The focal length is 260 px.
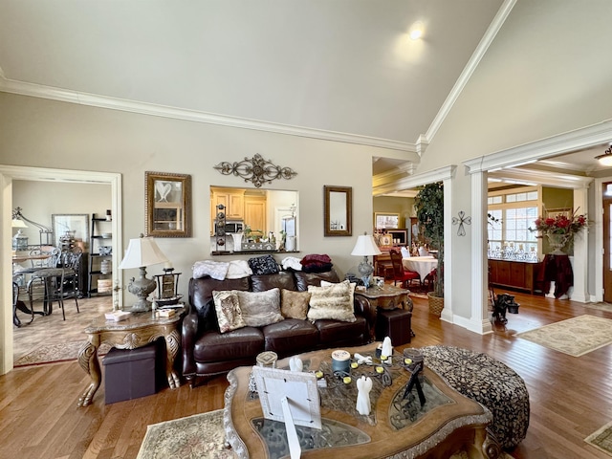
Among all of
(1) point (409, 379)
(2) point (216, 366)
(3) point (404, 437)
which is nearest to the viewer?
(3) point (404, 437)

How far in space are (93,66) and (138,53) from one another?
0.51 meters

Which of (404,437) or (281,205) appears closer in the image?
(404,437)

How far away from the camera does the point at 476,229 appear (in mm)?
3748

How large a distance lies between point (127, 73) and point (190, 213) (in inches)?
66.2

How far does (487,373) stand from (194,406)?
91.4 inches

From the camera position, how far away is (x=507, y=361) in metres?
2.90

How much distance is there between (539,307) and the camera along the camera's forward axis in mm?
4918

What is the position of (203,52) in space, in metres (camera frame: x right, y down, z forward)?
(-1.13, -1.96, 2.88)

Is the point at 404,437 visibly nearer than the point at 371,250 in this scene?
Yes

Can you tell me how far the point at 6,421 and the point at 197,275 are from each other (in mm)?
1766

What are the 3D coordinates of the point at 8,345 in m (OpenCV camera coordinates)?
(-3.15, 1.23, 2.77)

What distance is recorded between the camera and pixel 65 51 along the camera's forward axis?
264 cm

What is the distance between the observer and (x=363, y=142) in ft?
14.3

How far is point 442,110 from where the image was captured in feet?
13.8

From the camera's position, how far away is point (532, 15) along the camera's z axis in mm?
2980

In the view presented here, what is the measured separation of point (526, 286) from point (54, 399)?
8.09m

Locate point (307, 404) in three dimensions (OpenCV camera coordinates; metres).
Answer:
(0.01, 0.80, 1.20)

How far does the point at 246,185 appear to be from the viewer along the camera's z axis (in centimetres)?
369

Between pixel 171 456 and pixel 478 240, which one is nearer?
pixel 171 456

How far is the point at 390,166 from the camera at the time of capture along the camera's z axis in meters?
5.24

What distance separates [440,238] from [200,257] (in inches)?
154

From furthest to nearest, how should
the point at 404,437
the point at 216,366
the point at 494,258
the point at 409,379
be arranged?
the point at 494,258, the point at 216,366, the point at 409,379, the point at 404,437
